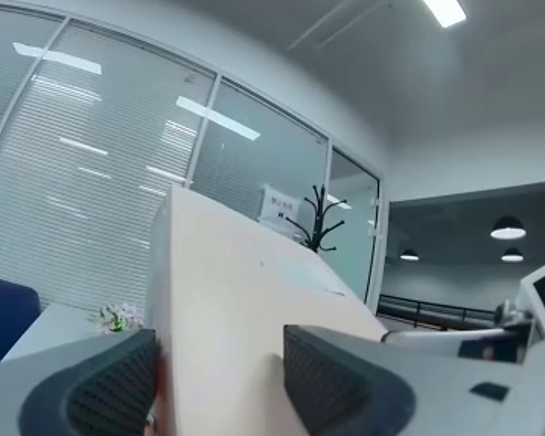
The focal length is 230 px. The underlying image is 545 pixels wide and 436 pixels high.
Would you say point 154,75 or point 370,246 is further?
point 370,246

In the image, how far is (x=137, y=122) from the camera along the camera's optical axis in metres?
1.050

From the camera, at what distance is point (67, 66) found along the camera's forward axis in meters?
0.790

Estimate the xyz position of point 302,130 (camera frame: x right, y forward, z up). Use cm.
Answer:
(25.4, 179.7, 69.9)

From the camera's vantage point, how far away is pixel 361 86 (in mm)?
2411

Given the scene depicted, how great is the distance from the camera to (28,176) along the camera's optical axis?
693 millimetres

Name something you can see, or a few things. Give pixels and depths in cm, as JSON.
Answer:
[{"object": "box", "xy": [224, 340], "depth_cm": 9.8}]

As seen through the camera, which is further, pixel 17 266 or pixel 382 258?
pixel 382 258

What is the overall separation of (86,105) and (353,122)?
7.534 ft

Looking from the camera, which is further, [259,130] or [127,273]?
[259,130]

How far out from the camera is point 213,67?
1.329 meters

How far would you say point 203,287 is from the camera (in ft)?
0.367

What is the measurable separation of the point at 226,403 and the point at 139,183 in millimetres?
1214

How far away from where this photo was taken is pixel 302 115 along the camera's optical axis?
1.775m

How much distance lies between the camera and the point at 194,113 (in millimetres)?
1261

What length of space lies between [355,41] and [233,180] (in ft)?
6.869

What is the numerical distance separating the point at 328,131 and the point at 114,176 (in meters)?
1.708

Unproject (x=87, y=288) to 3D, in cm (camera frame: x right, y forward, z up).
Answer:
(-88.6, 85.8, -36.6)
